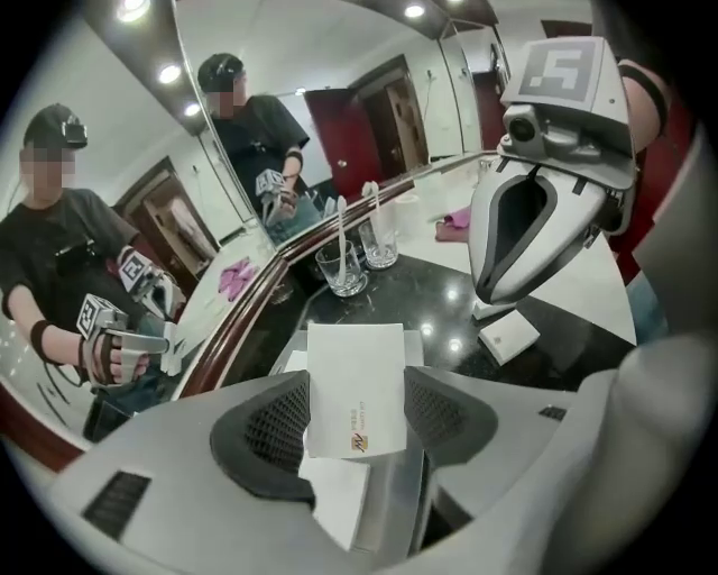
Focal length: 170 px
point [407, 273] depth (from camera) = 34 cm.
lens-to-point [424, 343] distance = 22 cm.
larger camera distance point [286, 206] or point [355, 355] = Point [286, 206].
